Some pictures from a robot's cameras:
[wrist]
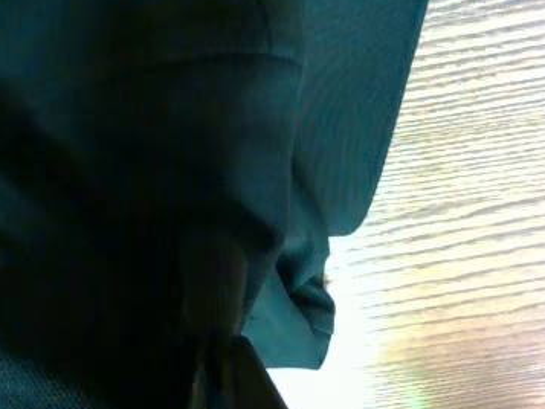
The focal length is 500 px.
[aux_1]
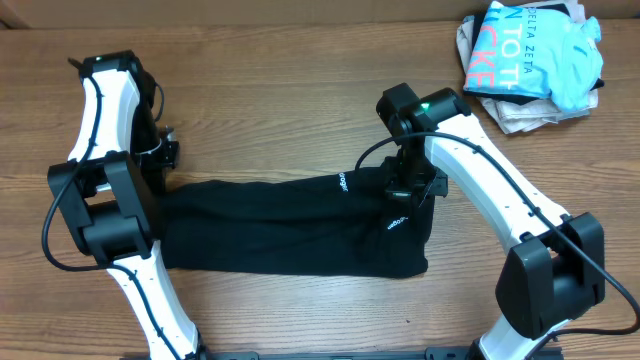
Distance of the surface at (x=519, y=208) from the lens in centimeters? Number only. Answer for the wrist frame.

23.2

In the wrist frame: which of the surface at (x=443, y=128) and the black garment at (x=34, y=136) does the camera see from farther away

surface at (x=443, y=128)

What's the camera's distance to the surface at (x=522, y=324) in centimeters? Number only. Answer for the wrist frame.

27.6

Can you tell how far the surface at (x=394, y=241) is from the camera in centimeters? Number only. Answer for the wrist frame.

23.3

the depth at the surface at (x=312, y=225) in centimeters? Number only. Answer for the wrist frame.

20.4

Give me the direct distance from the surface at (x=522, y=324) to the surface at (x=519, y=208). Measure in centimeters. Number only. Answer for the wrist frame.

7.8

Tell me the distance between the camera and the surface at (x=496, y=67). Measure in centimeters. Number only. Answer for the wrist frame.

19.2

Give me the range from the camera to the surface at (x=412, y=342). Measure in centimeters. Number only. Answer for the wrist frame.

27.4

